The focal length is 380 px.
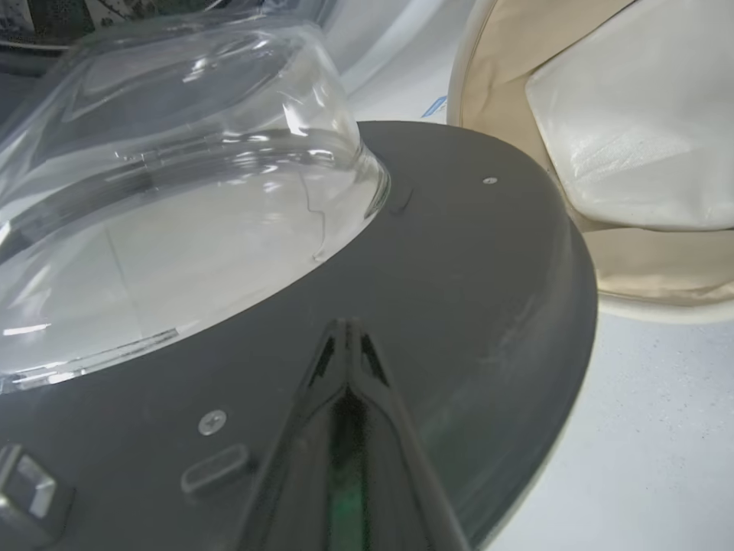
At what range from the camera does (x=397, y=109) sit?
531mm

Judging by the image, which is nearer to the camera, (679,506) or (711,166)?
(711,166)

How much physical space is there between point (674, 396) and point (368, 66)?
53.3cm

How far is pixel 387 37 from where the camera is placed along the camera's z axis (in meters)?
0.361

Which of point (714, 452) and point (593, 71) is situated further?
point (714, 452)

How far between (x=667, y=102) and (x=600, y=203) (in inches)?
3.85

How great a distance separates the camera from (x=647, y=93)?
330 millimetres

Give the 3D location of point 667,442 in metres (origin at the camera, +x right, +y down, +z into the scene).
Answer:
(0.387, 0.216, 0.489)

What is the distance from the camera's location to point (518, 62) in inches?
14.44

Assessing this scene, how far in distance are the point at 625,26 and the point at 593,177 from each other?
132 mm

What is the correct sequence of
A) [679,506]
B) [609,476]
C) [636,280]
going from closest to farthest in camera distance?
[636,280] → [679,506] → [609,476]

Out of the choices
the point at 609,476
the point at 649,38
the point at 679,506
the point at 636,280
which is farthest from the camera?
the point at 609,476

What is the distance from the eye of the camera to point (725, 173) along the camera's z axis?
0.294 metres

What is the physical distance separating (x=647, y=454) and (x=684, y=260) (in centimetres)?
39.1

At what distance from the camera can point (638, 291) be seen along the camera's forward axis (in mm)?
260

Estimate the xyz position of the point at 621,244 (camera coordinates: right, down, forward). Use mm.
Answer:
(214, -26, 324)

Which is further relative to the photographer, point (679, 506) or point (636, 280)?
point (679, 506)

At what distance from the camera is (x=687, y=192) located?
0.317m

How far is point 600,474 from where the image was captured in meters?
0.582

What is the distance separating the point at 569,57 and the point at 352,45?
20.9cm

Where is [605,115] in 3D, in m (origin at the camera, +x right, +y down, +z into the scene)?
(0.224, -0.150, 0.357)

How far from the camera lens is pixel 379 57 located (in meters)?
0.383

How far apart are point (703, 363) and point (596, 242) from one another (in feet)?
0.761
